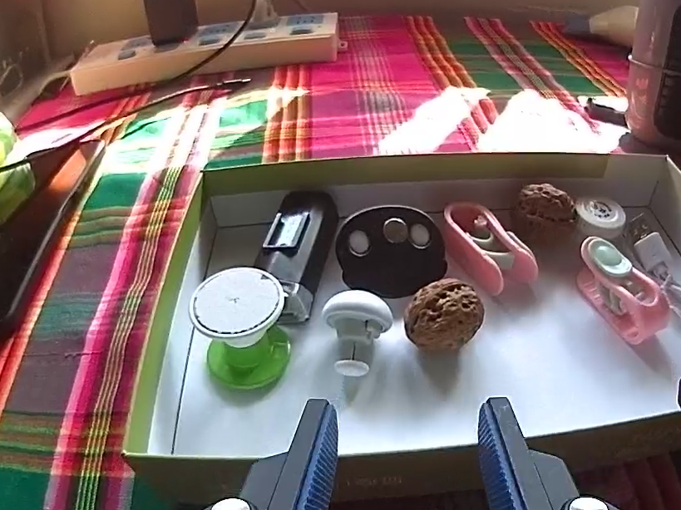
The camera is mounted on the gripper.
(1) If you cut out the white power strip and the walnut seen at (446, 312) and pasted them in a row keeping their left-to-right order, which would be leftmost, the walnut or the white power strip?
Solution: the white power strip
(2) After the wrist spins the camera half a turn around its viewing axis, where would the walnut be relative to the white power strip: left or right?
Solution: left
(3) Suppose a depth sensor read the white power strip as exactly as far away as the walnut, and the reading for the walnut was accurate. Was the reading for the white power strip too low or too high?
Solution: too low
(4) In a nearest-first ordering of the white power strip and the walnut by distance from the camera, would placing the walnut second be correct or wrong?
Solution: wrong
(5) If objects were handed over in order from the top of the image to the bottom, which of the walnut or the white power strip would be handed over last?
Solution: the walnut
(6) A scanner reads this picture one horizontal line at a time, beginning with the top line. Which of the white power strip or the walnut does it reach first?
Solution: the white power strip
